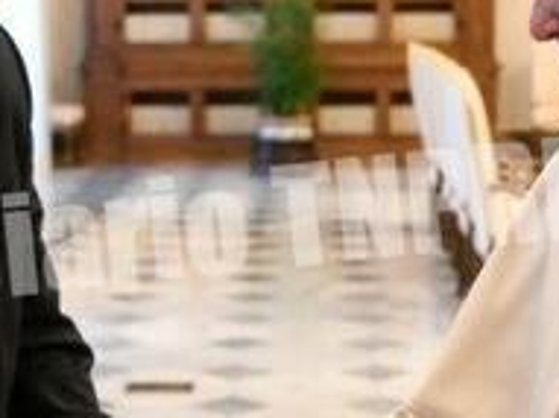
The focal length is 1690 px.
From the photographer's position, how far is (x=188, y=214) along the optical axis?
11.7 metres

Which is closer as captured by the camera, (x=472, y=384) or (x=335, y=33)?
(x=472, y=384)

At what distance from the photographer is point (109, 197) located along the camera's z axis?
470 inches

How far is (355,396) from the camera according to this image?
6.67 meters

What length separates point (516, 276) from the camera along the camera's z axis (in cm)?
203

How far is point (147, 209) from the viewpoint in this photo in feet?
38.0

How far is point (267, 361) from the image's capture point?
7.30m

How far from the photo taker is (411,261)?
981 cm

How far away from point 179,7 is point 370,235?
11.8 ft

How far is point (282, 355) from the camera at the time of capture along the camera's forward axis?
742 cm

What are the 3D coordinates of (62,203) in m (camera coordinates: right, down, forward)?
(-1.48, -0.04, 11.61)

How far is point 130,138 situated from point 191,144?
0.50 m

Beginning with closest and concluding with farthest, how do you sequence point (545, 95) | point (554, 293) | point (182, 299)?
point (554, 293) → point (182, 299) → point (545, 95)

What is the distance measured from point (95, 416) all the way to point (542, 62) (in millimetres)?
10110

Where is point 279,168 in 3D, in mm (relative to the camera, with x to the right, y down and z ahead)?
(1, -316, 13092)

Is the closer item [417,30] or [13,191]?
[13,191]

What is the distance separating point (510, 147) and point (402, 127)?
388 centimetres

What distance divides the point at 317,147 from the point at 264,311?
16.9ft

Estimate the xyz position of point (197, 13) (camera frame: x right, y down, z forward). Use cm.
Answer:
(-66, -157, 1361)

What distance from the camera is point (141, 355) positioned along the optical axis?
738cm

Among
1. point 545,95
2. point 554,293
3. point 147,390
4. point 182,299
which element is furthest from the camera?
point 545,95

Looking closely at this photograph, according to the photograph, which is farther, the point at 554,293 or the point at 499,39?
the point at 499,39

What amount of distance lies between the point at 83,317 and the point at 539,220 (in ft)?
20.8
